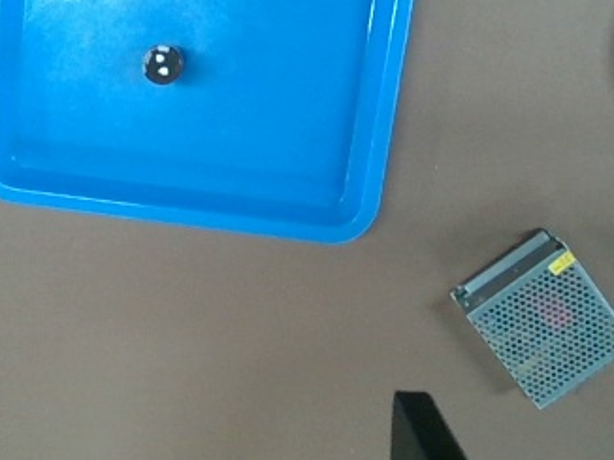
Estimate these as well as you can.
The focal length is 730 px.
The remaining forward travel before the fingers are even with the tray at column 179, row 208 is 43.9 centimetres.
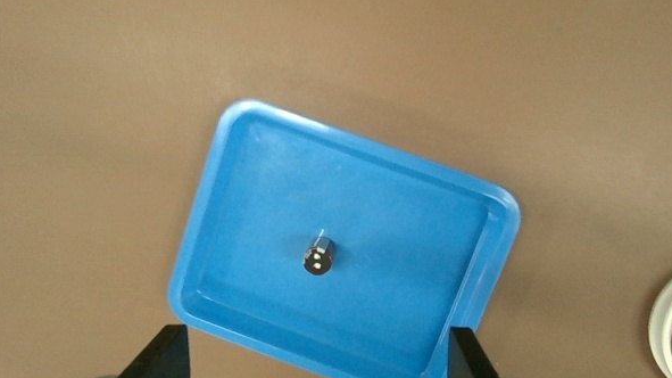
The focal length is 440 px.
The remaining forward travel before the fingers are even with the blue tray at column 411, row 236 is 33.1 centimetres.
